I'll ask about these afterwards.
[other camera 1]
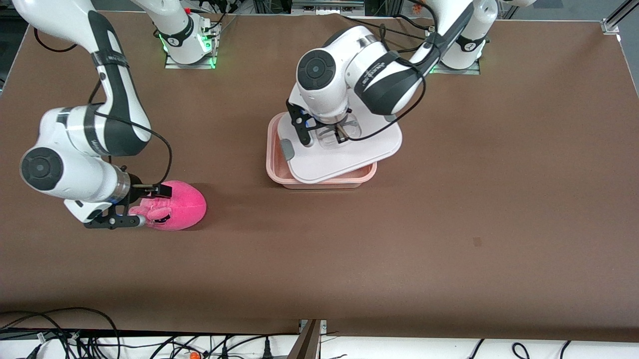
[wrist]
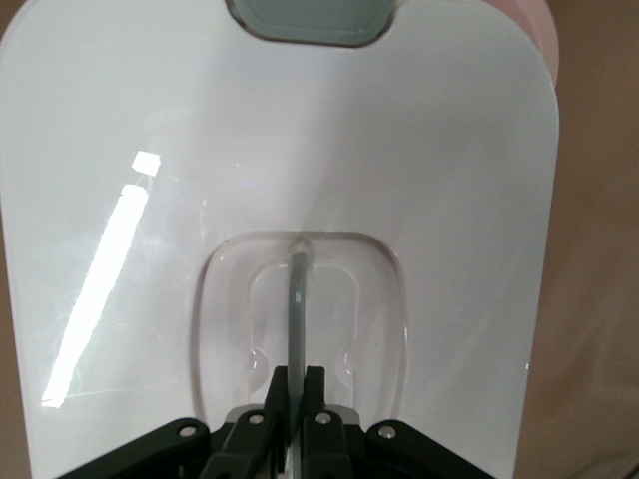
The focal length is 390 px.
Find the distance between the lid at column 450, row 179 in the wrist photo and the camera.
Its depth is about 20.2 centimetres.
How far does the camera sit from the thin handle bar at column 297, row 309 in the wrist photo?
The depth is 16.7 centimetres.
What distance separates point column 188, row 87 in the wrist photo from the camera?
Depth: 17.0 centimetres.
